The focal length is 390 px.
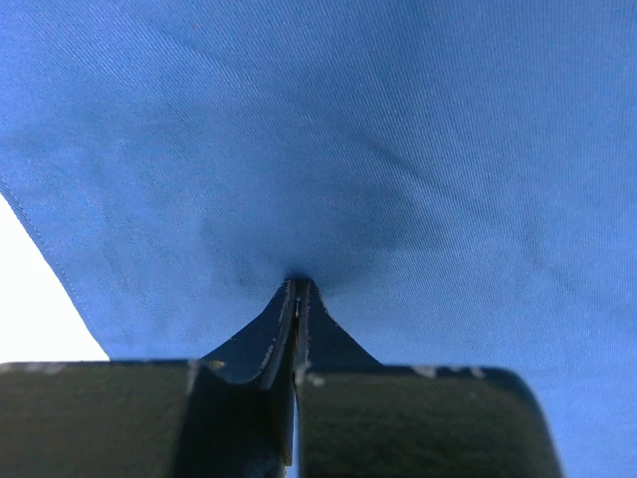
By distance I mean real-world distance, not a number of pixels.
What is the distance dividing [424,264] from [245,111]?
0.079 meters

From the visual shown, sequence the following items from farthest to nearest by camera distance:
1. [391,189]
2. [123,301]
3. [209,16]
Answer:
[123,301], [391,189], [209,16]

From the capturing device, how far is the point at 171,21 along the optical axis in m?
0.086

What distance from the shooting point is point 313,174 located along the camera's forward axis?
11.2 cm

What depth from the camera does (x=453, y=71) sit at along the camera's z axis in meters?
0.093

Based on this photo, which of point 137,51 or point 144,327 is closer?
point 137,51

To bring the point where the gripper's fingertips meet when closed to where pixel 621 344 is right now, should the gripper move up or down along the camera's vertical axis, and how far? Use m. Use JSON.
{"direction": "down", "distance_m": 0.026}

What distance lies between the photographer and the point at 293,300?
121 millimetres

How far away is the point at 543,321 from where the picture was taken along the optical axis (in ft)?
0.514

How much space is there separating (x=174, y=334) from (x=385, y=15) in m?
0.139

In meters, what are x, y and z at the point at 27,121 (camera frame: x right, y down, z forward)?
(-0.075, -0.032, 0.100)

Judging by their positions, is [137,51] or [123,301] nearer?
[137,51]

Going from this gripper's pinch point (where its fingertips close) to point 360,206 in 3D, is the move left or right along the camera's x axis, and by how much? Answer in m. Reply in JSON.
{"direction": "right", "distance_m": 0.019}

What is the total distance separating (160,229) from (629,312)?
0.585ft

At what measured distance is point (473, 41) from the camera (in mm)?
88

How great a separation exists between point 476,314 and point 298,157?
97 mm

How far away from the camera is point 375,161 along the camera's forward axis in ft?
0.360

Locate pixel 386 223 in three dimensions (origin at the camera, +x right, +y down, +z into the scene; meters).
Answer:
(0.022, -0.006, 0.124)

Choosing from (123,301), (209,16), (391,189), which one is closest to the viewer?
(209,16)

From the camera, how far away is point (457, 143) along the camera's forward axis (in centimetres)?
10.5

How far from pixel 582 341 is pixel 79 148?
200mm

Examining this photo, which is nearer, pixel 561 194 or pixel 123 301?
pixel 561 194

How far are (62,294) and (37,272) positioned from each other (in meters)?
0.013

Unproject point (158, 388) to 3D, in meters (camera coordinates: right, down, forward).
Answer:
(-0.013, 0.012, 0.032)

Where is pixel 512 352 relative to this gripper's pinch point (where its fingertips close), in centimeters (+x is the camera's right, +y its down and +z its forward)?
(9.1, 3.1, 2.2)

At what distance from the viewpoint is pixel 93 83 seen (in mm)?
94

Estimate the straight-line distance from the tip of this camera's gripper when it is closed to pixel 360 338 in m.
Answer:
0.037
